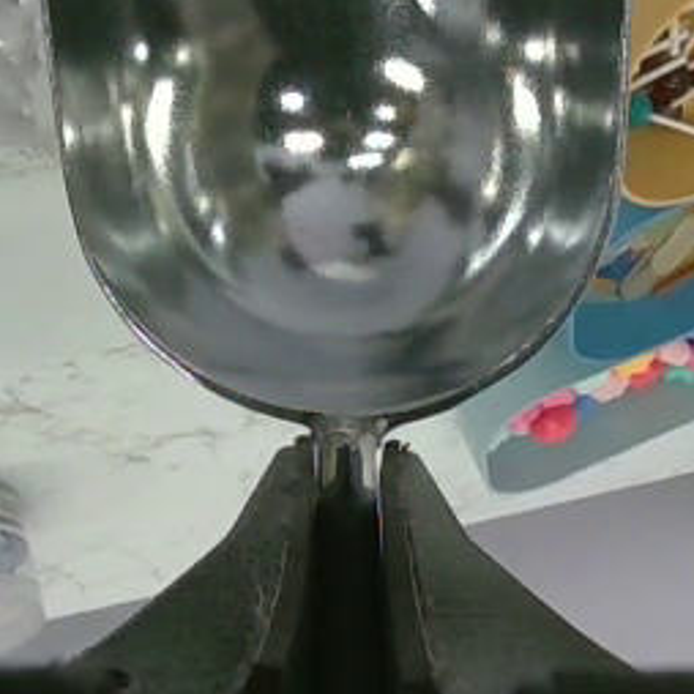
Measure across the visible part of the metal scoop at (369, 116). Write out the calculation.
Actual size ≈ 6.2 cm
Endpoints: (58, 116), (621, 116)
Size in pixels = 621 - 58 = 563 px
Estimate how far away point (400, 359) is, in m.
0.12
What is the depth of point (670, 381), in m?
0.55
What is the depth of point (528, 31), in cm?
11.1
